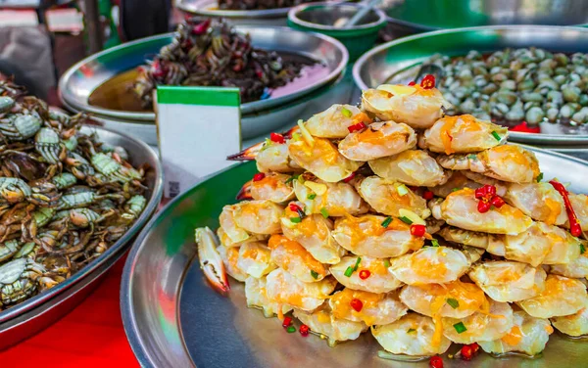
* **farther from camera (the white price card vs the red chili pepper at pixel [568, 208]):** The white price card
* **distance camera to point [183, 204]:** 763 mm
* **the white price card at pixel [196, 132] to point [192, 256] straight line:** 145 mm
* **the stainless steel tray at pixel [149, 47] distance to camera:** 1303 mm
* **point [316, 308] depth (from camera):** 660 mm
